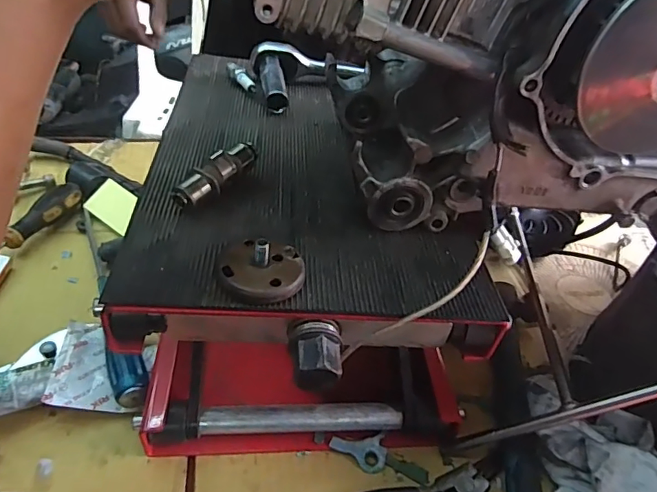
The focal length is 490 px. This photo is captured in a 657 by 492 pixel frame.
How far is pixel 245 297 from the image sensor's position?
10.52 inches

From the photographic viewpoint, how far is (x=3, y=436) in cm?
35.9

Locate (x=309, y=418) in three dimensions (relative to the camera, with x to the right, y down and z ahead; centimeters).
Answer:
(-1.4, 12.8, 36.5)

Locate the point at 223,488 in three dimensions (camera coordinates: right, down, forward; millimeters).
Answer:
(-73, 170, 347)

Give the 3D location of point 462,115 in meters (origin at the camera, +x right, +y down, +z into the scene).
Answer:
(0.083, -0.082, 0.308)

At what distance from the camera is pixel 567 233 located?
1.799 feet

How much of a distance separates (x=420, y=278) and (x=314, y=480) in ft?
0.561

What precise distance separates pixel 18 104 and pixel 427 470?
0.342 meters

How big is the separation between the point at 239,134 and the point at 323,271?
0.560 feet

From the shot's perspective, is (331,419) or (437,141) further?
(331,419)

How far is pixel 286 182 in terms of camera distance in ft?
1.190

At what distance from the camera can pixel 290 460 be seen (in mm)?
365

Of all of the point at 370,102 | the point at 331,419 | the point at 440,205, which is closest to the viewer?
the point at 440,205

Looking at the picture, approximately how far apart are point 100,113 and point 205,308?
163.2 cm

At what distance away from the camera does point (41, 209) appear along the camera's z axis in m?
0.510

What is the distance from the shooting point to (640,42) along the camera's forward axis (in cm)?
25.2

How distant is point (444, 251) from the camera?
1.071ft

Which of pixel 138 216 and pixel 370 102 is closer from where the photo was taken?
pixel 138 216

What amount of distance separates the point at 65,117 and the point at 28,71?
172.1cm

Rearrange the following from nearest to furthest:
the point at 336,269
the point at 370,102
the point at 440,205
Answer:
the point at 336,269, the point at 440,205, the point at 370,102

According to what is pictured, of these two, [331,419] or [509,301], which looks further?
[509,301]

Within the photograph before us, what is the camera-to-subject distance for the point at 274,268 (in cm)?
28.1

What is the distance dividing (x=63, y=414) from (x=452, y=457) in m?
0.298
